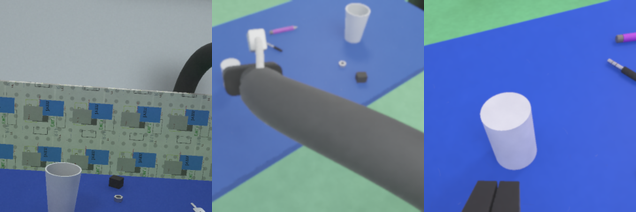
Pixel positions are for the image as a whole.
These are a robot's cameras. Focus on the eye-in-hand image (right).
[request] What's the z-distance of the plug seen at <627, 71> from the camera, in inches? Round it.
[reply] 14 in.
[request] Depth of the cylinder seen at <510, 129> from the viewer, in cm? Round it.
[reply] 22 cm.
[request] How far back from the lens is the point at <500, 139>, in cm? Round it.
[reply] 23 cm.
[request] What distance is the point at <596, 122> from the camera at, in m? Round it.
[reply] 0.30 m.
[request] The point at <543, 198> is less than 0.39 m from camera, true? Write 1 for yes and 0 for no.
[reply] 1
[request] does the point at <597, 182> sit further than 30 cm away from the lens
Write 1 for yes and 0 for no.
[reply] 0
